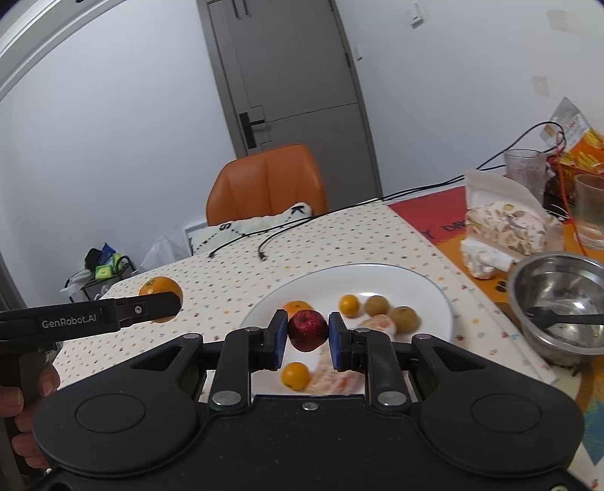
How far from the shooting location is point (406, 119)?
1.233 m

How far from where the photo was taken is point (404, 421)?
4.9 cm

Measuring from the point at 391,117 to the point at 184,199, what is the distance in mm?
1385

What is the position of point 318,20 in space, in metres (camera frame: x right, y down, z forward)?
(0.048, -1.505, 1.407)

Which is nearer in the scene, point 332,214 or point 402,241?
point 402,241

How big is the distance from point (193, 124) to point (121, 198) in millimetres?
728

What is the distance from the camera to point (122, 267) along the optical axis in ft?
5.438

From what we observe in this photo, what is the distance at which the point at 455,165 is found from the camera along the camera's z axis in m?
0.989

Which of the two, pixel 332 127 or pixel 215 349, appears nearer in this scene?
pixel 215 349

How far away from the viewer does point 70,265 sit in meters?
1.697

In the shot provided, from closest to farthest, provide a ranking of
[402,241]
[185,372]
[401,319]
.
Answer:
[185,372]
[401,319]
[402,241]

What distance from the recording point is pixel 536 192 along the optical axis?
0.332m

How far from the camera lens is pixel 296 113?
163.9cm

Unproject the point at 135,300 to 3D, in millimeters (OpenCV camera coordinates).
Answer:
(-108, 32, 147)

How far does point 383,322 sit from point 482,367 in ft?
0.574

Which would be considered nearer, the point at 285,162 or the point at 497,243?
the point at 497,243

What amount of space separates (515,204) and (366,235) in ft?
0.873

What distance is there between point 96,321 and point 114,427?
11.3 centimetres

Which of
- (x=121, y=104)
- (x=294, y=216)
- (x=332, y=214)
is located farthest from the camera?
(x=121, y=104)

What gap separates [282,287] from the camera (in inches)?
13.09

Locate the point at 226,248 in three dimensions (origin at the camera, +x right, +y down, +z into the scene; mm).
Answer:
(-193, -3, 625)

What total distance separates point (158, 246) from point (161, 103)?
0.933 metres

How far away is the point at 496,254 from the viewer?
287 mm
